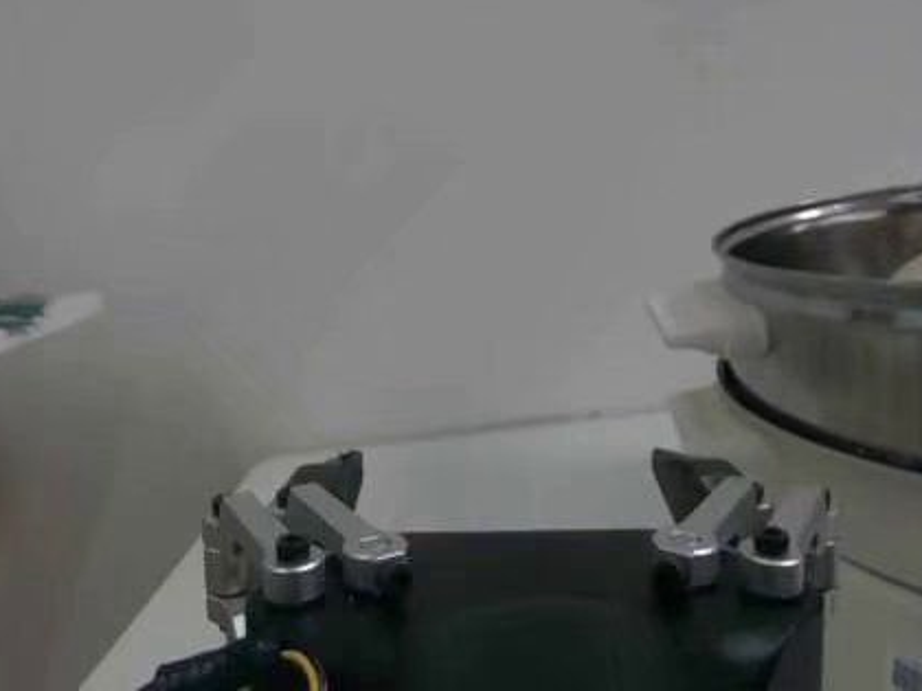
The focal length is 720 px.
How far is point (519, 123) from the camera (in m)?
0.688
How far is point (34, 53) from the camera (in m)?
0.703
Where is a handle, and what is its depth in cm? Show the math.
Location: (707, 321)
Edge pixels: (653, 319), (765, 319)
Size in the image = 765 - 653 = 112 px
Physical size ≈ 5.5 cm
Distance from the camera = focal length × physical size / size in the image = 720 × 5.5 / 112 = 35.4 cm
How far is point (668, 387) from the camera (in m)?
0.733
